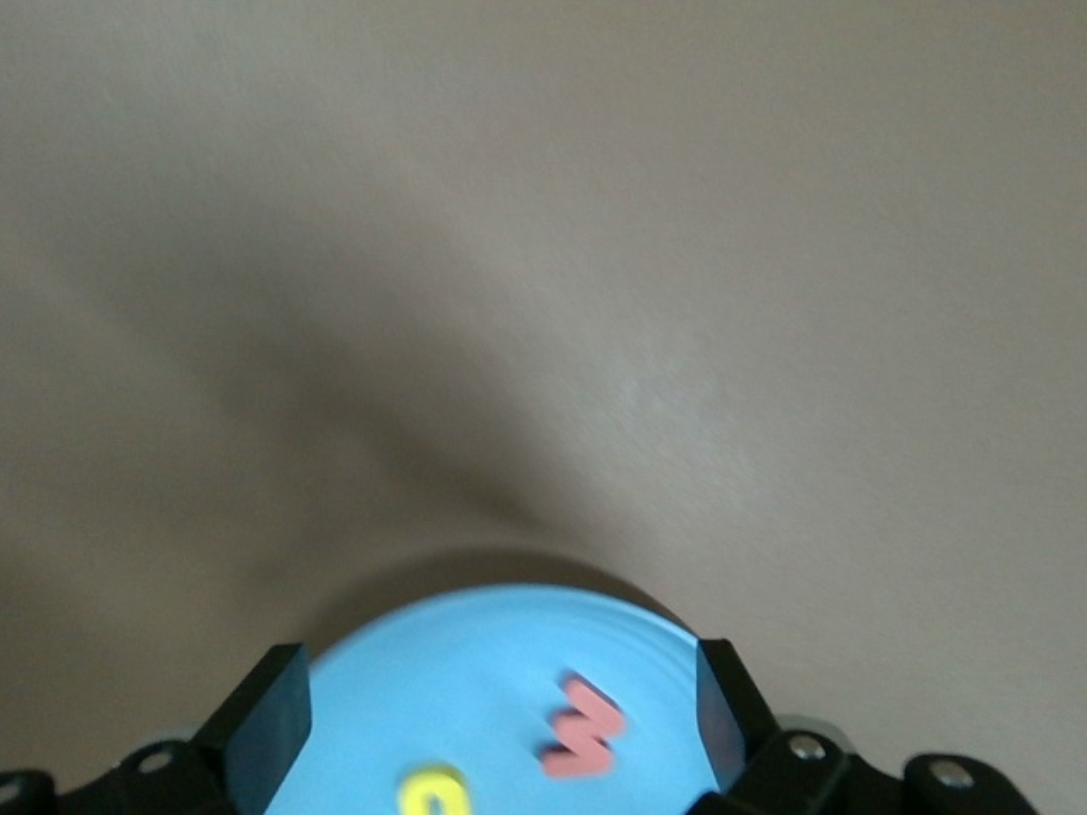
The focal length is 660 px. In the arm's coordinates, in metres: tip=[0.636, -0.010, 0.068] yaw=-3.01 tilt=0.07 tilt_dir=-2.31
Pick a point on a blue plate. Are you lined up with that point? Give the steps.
Blue plate: pixel (474, 680)
Going straight down, the gripper lands at: (504, 585)
Offset right in the picture ≈ -0.011 m
Offset up in the picture ≈ -0.040 m
Picture right, in the arm's axes = (cos(yaw), sin(yaw)) = (cos(-3.01), sin(-3.01)) = (-0.991, -0.131)
Picture up, in the arm's axes = (-sin(yaw), cos(yaw)) = (0.131, -0.991)
Move = offset right · picture right + offset up · picture up = -0.011 · (-0.991, -0.131) + (-0.040) · (0.131, -0.991) = (0.006, 0.041) m
New position = tip + move = (0.636, -0.010) + (0.006, 0.041) = (0.642, 0.031) m
Distance to move = √(0.006² + 0.041²) = 0.041 m
Lined up (within 0.02 m)? 0.041 ≥ 0.02, so no
